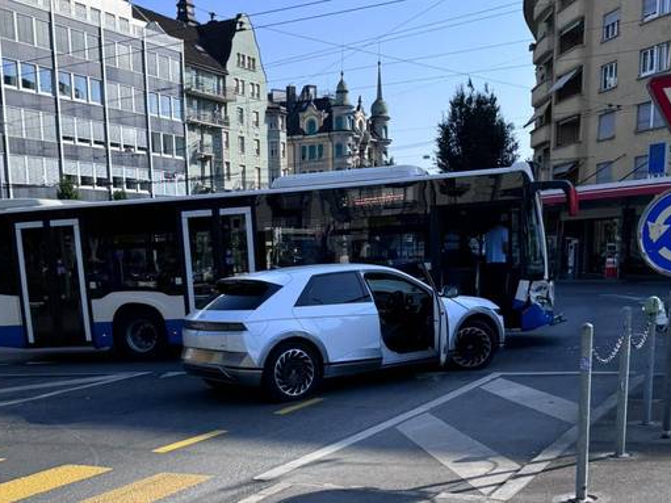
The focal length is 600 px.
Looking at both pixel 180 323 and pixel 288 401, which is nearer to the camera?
pixel 288 401

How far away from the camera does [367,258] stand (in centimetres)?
1095

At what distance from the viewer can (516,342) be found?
451 inches

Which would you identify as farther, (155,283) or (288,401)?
(155,283)

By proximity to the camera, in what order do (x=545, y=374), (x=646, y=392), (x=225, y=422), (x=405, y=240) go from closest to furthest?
(x=646, y=392) → (x=225, y=422) → (x=545, y=374) → (x=405, y=240)

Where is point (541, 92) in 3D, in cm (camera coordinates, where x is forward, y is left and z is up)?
(4073, -1383, 1066)

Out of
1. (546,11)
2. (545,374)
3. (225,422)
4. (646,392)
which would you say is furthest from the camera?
(546,11)

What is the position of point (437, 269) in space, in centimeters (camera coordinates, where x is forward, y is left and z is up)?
(1077, -182, -33)

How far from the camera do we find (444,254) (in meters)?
10.8

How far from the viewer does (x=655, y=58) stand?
98.7ft

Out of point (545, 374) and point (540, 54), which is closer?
point (545, 374)

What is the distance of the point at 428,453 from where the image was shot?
5440 mm

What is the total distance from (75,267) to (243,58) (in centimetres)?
6053

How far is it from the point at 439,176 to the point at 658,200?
5.99m

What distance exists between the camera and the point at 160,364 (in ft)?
36.5

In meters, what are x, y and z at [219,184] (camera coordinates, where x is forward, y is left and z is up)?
(63.64, 12.20, 7.06)

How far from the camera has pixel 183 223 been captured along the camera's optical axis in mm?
11419

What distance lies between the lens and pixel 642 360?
9111mm

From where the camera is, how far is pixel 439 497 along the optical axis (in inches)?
174

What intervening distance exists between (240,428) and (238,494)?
6.12 feet

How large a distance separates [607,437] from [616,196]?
23.2 m

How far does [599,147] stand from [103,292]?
97.9 ft

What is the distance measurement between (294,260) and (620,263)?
2178cm
